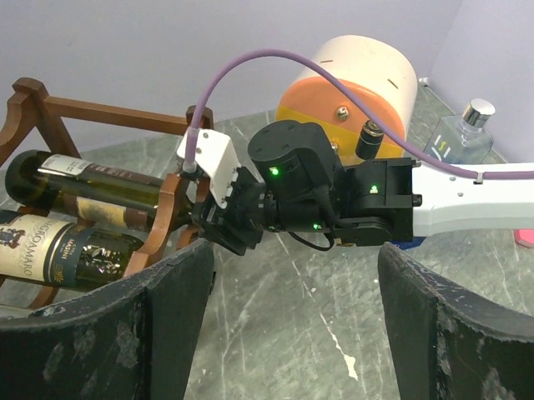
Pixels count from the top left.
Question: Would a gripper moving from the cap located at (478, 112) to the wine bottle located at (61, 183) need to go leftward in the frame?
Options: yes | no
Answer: yes

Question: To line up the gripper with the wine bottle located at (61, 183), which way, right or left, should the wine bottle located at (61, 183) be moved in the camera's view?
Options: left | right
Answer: right

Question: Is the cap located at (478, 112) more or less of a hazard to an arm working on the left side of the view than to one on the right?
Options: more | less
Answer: less

